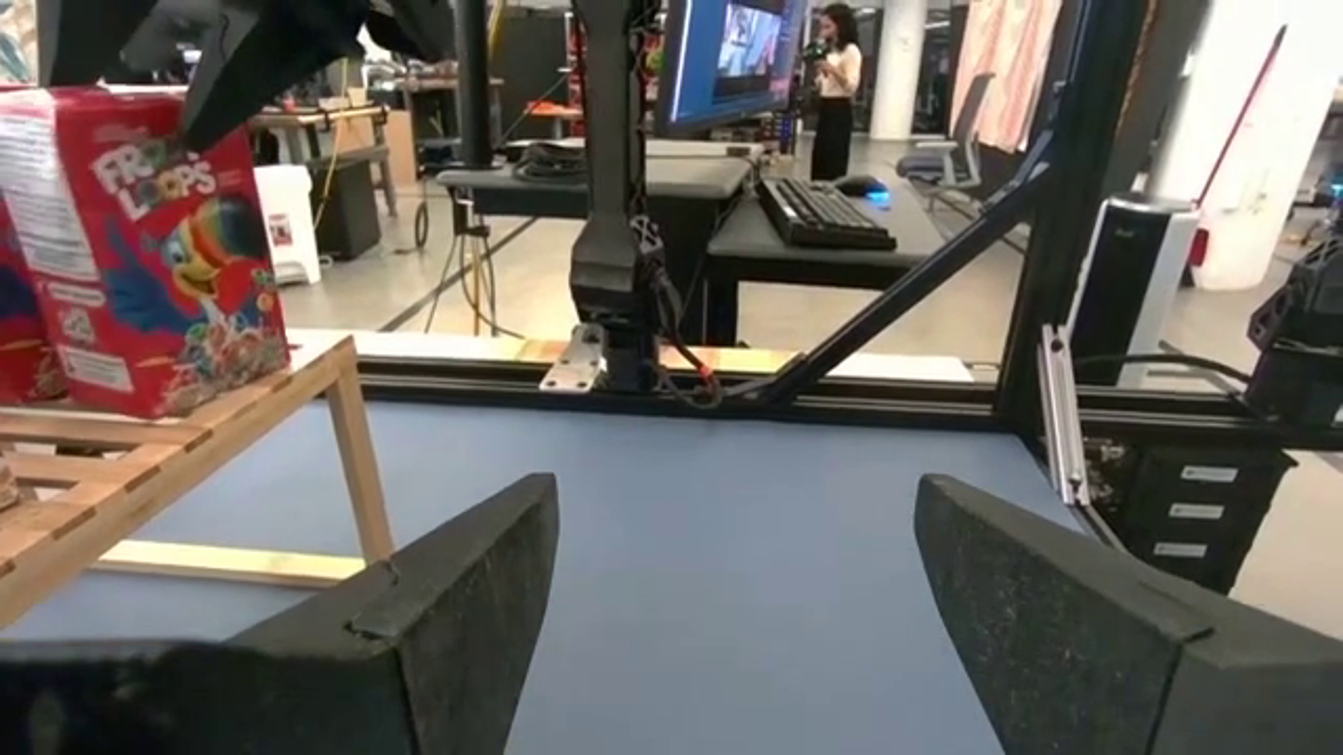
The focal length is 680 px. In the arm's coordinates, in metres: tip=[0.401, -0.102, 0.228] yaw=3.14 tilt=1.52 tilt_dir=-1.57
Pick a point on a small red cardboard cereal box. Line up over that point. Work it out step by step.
Small red cardboard cereal box: pixel (133, 208)
Going straight down, the gripper lands: below the image
Gap right in the image ≈ -0.214 m
Gap up in the image ≈ 0.162 m
Image right, in the arm's axes = (cos(yaw), sin(yaw)) = (cos(3.14), sin(3.14)) = (-1.000, 0.002)
Image up, in the arm's axes = (-sin(yaw), cos(yaw)) = (-0.002, -1.000)
Move = gap right × image right + gap up × image up = -0.214 × (-1.000, 0.002) + 0.162 × (-0.002, -1.000) = (0.214, -0.162) m
Target = tip + move = (0.401, -0.102) + (0.214, -0.162) = (0.615, -0.264) m
Length of the move = √(0.214² + (-0.162)²) = 0.268 m
Lined up already (within 0.02 m)? 0.268 ≥ 0.02, so no
